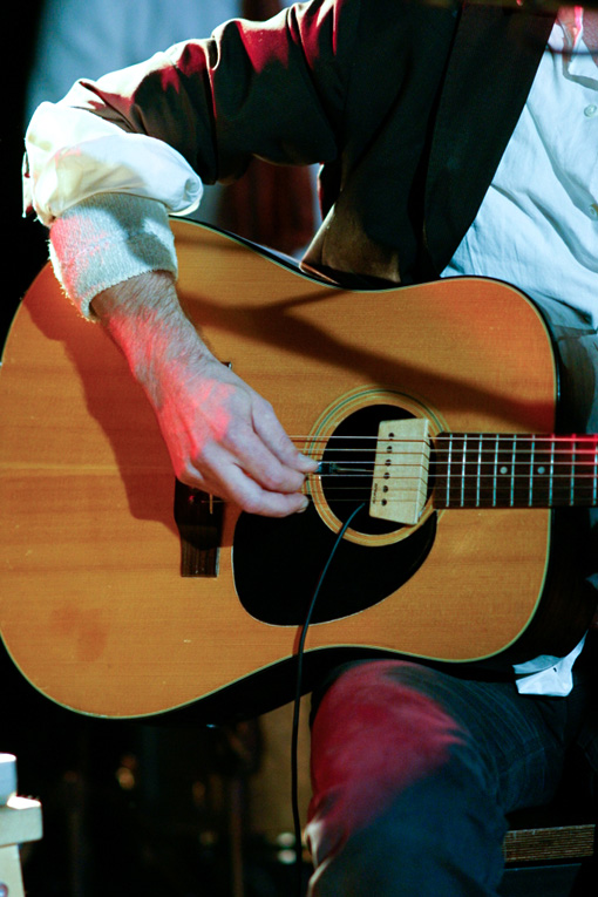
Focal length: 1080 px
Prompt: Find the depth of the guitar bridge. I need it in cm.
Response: around 91.6 centimetres

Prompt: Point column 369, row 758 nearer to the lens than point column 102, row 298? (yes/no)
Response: yes

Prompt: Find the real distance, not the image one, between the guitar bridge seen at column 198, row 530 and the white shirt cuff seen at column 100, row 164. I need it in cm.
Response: around 32.3 centimetres

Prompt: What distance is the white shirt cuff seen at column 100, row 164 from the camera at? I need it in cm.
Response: around 91.9 centimetres

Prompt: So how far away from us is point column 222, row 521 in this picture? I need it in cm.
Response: around 92.1 centimetres

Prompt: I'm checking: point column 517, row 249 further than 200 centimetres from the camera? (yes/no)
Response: no

